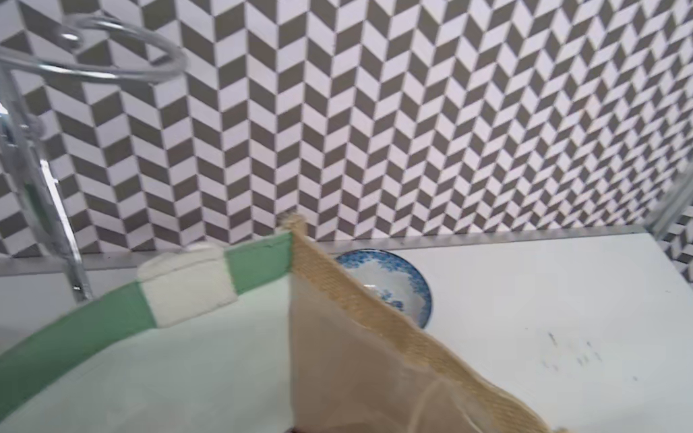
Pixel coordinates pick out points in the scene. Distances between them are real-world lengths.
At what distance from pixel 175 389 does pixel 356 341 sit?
0.10 m

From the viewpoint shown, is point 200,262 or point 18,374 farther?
point 200,262

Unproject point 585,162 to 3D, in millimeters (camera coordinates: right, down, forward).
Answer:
(350, -73, 628)

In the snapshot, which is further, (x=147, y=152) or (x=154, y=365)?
(x=147, y=152)

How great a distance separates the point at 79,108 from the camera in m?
0.46

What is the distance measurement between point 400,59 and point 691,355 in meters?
0.55

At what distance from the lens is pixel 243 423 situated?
1.077 ft

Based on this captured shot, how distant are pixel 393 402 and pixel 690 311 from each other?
610 millimetres

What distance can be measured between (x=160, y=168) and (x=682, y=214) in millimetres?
809

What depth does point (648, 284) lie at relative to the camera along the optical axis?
0.65 m

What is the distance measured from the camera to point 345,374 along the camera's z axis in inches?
11.73

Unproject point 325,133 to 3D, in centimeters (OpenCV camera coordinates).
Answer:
(-1.8, -8.2, 51.4)

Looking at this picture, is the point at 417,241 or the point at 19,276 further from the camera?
the point at 417,241

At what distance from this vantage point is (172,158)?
0.50 metres

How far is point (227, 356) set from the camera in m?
0.28

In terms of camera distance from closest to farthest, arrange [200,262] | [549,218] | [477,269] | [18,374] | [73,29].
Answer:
[18,374] < [200,262] < [73,29] < [477,269] < [549,218]

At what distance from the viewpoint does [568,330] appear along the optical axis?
558 millimetres

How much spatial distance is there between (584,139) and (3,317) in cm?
68.4

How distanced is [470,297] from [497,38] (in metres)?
0.29

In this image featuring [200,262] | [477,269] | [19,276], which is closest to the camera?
[200,262]

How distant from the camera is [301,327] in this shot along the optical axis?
0.29 meters

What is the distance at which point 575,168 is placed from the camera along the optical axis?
63.2cm

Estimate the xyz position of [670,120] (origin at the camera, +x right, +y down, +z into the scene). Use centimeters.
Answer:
(46.8, -13.1, 61.0)
